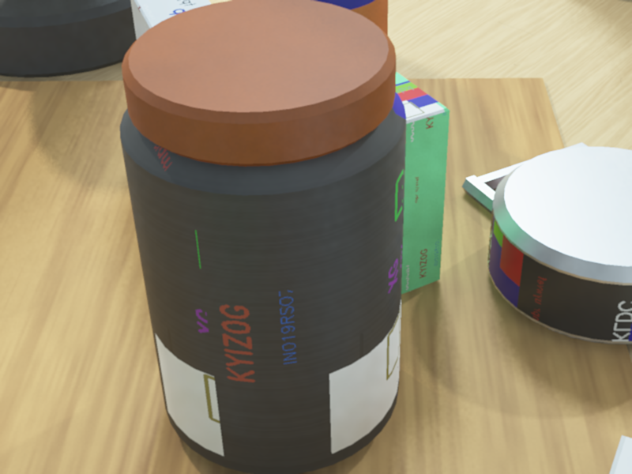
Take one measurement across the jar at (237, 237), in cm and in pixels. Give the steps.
Actual size ≈ 7.4 cm
Edges: (137, 237), (402, 237)
Size in the image = 402 - 137 = 265 px
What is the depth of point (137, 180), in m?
0.257
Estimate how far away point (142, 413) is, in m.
0.331
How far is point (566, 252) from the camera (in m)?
0.338
